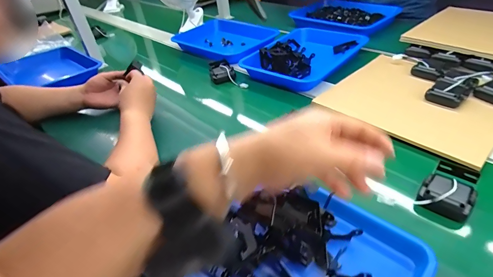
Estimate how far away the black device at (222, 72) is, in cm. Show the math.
Endpoints: (209, 75), (234, 70)
Actual span ≈ 7.7 cm
Span in pixels = √((234 - 209)² + (75 - 70)²) = 25 px
Focal length ≈ 290 px
Depth = focal length × actual span / span in pixels = 290 × 7.7 / 25 = 89.3 cm
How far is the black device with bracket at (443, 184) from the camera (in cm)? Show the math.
Endpoints: (422, 182), (476, 202)
Actual span ≈ 9.0 cm
Span in pixels = √((476 - 422)² + (202 - 182)²) = 58 px
Depth = focal length × actual span / span in pixels = 290 × 9.0 / 58 = 45.0 cm
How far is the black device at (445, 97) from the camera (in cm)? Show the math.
Endpoints: (424, 96), (471, 89)
Actual span ≈ 10.6 cm
Span in pixels = √((471 - 424)² + (96 - 89)²) = 48 px
Depth = focal length × actual span / span in pixels = 290 × 10.6 / 48 = 64.0 cm
